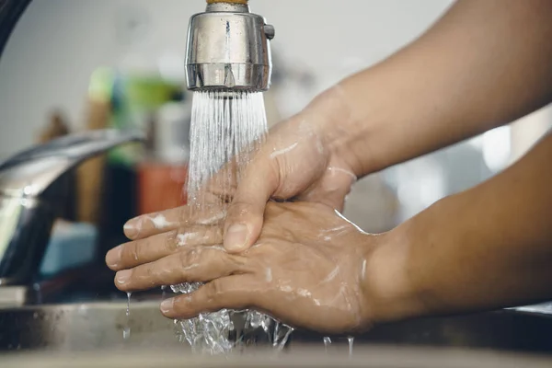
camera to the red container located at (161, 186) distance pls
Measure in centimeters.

156.7

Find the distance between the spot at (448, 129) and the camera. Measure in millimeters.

909

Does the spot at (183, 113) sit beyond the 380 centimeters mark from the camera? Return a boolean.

False

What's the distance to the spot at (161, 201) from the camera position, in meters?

1.559

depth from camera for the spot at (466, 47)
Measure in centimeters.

89.1

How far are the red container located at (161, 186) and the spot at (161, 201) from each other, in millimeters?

20

